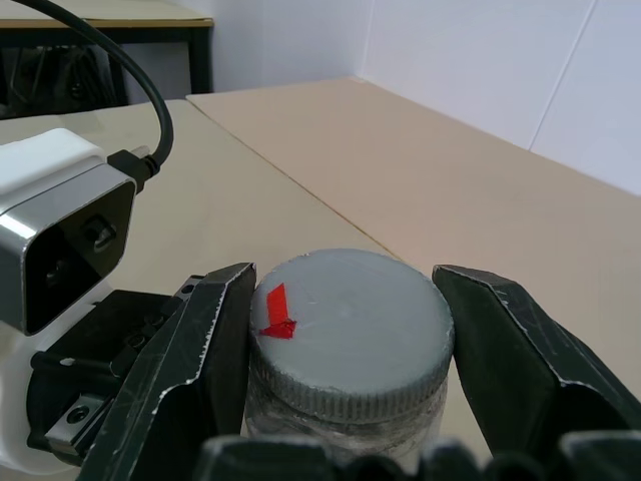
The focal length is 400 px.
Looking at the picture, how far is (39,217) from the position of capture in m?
0.095

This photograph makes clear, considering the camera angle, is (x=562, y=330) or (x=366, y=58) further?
(x=366, y=58)

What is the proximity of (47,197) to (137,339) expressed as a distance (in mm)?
58

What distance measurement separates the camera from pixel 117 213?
0.381 ft

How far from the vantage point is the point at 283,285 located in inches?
3.75

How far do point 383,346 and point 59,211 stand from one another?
0.084 m

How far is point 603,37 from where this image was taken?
494 millimetres

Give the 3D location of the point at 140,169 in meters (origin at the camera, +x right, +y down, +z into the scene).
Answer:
(-0.056, -0.023, 0.125)

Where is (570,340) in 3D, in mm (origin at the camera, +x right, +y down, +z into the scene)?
(41, 16, 63)

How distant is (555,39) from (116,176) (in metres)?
0.626

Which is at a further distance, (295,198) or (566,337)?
(295,198)

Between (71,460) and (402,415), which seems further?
(71,460)

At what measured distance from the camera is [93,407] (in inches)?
4.81

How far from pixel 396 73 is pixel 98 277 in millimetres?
739

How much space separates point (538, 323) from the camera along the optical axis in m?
0.066

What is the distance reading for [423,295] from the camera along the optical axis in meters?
0.092

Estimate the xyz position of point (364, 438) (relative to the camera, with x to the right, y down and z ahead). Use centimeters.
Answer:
(0.9, 3.7, 7.4)

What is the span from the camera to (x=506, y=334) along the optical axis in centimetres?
6.9

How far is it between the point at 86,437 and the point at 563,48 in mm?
660

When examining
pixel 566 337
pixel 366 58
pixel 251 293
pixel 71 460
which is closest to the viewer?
pixel 566 337

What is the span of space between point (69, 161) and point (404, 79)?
2.406 feet

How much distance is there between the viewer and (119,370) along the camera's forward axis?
123 mm

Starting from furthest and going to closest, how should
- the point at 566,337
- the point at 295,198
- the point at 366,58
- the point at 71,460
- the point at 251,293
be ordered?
the point at 366,58, the point at 295,198, the point at 71,460, the point at 251,293, the point at 566,337
